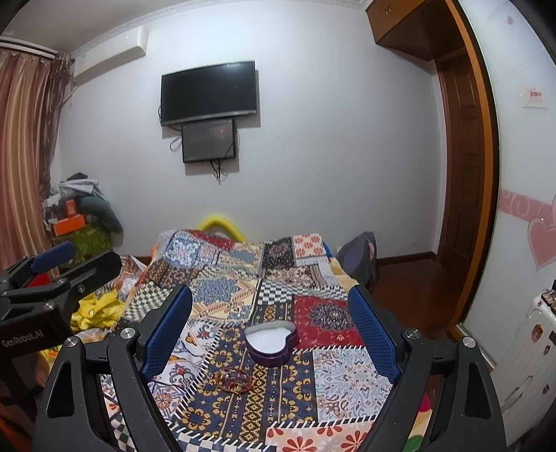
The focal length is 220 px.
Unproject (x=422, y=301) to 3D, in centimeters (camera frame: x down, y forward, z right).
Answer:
(55.5, 131.9, 108.2)

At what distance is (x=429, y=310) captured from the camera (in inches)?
47.97

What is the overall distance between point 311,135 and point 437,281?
162.5cm

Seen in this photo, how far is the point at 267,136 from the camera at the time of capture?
1501 mm

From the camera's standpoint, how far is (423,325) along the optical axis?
42.81 inches

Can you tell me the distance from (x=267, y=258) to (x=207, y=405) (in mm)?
726

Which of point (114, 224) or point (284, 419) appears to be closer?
point (284, 419)

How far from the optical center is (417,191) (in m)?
1.694

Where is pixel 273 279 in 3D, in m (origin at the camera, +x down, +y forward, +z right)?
(0.189, 0.776, -0.017)

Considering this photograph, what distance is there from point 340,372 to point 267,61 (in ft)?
5.976

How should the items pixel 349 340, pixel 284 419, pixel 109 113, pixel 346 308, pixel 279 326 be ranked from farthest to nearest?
pixel 109 113 > pixel 346 308 > pixel 279 326 > pixel 349 340 > pixel 284 419

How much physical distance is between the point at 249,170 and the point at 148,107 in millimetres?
1007

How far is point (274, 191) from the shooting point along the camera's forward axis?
5.291 feet

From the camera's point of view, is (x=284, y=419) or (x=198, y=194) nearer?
(x=284, y=419)

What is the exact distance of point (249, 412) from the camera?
0.727 ft

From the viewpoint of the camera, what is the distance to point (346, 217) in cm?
170.5

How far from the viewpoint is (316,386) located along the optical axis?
259 millimetres

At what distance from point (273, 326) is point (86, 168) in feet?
6.988

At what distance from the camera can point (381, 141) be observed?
155.8cm

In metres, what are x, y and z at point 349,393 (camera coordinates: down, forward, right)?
(0.239, 0.239, 0.106)

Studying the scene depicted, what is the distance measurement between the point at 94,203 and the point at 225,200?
3.605ft

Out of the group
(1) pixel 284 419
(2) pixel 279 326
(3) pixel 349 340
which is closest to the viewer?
(1) pixel 284 419
